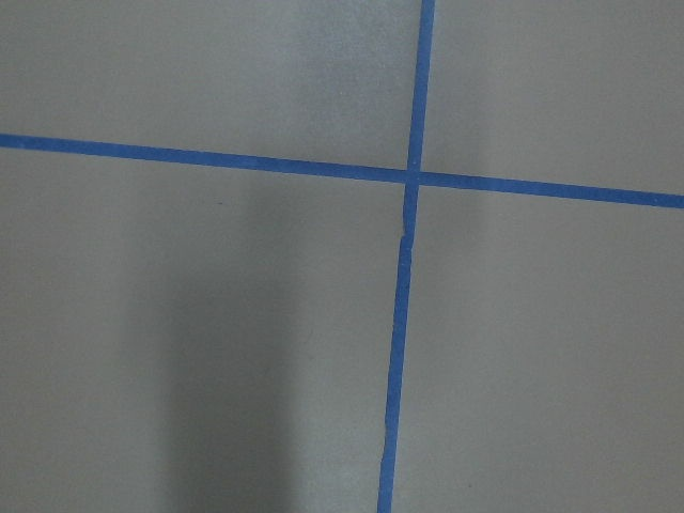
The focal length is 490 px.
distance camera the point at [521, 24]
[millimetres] 373
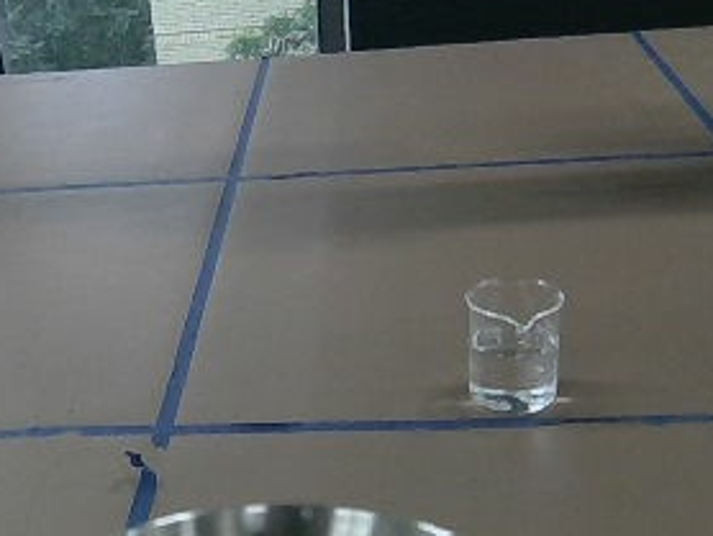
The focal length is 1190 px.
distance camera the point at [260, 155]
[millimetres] 1065
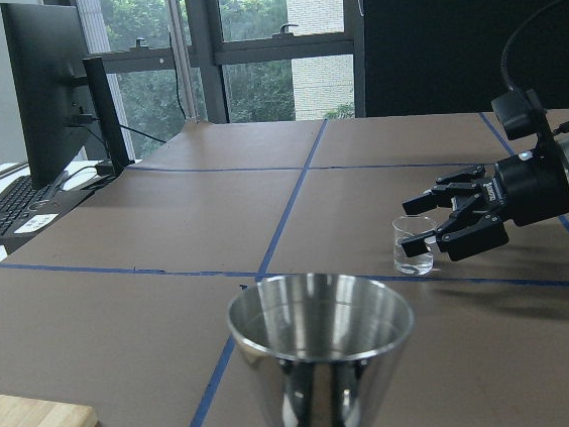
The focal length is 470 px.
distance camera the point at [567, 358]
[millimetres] 418
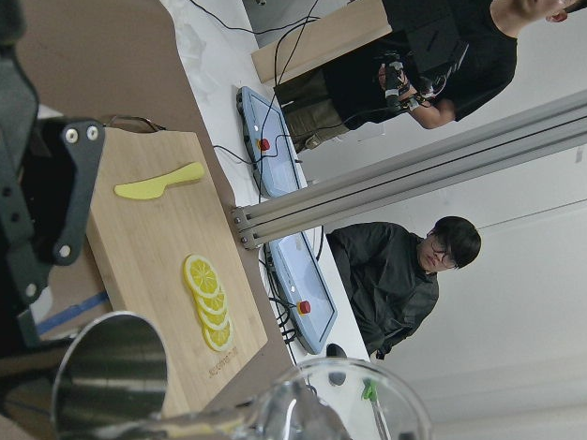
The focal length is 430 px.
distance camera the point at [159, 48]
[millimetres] 648
